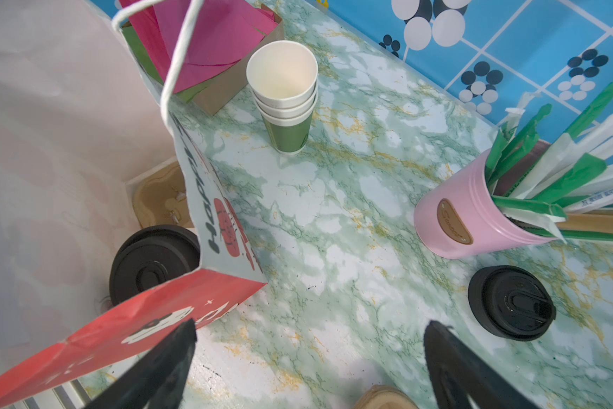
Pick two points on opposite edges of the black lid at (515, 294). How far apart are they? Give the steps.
True size ≈ 9.1 cm
Edges: (490, 331), (530, 273)
Apparent size = √((530 − 490)² + (331 − 273)²) = 70 px
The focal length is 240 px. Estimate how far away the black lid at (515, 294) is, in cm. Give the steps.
Depth = focal length × true size / apparent size = 240 × 9.1 / 70 = 31.2 cm
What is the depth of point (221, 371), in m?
0.307
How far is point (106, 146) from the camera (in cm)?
26.3
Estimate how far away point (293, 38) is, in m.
0.502
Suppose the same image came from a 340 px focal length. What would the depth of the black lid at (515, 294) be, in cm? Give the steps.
Depth = focal length × true size / apparent size = 340 × 9.1 / 70 = 44.2 cm
